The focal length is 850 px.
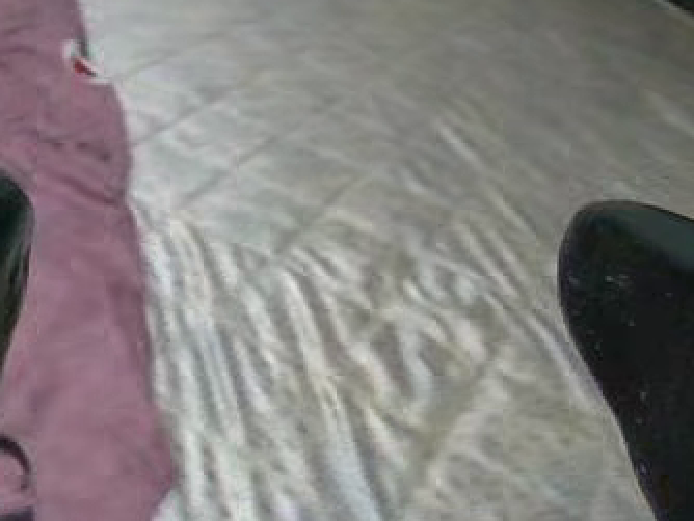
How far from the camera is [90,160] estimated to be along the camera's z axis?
71.2cm

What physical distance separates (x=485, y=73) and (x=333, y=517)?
740 millimetres

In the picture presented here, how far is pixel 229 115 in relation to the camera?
862mm

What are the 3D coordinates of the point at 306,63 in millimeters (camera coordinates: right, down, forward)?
(-49, -236, 1005)

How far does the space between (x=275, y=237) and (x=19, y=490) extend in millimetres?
328

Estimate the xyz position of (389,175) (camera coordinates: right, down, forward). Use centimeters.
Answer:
(4.0, -8.4, 84.3)

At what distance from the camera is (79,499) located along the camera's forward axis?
0.446 metres

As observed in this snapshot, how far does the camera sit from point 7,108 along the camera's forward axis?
2.402 ft

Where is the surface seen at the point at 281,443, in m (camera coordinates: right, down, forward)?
(-0.042, 0.114, 0.546)

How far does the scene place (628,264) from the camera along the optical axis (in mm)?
92

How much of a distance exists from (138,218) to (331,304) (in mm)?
174

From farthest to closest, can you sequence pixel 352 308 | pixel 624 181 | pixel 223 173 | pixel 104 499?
pixel 624 181 > pixel 223 173 > pixel 352 308 > pixel 104 499

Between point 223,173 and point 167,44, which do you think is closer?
point 223,173

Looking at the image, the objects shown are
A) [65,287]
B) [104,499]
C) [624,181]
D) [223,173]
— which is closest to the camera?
[104,499]

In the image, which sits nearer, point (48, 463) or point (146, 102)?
point (48, 463)

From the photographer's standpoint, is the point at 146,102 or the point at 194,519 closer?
the point at 194,519

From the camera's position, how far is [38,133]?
2.359 feet

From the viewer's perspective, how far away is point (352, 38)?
1.100 m

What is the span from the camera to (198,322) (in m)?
0.612

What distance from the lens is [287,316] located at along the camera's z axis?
643mm

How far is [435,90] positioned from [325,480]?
2.010 ft

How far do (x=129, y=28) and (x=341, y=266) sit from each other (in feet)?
1.509

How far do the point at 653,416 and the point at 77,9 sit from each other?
98.9 centimetres
